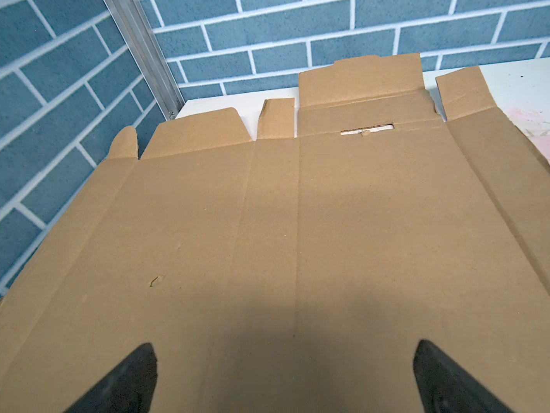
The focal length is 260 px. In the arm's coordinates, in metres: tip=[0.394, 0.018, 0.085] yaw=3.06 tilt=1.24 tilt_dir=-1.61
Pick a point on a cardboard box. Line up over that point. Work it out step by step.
Cardboard box: pixel (283, 255)
Spot straight below the gripper: (299, 398)
Gap right in the image ≈ -0.007 m
Gap up in the image ≈ 0.090 m
Image right, in the arm's axes = (cos(yaw), sin(yaw)) = (cos(3.06), sin(3.06)) = (-0.997, 0.082)
Image up, in the arm's axes = (-sin(yaw), cos(yaw)) = (-0.082, -0.997)
Move = gap right × image right + gap up × image up = -0.007 × (-0.997, 0.082) + 0.090 × (-0.082, -0.997) = (0.000, -0.090) m
New position = tip + move = (0.394, 0.018) + (0.000, -0.090) = (0.394, -0.072) m
Distance to move = √(0.000² + (-0.090)²) = 0.090 m
Lined up already (within 0.02 m)? 0.090 ≥ 0.02, so no
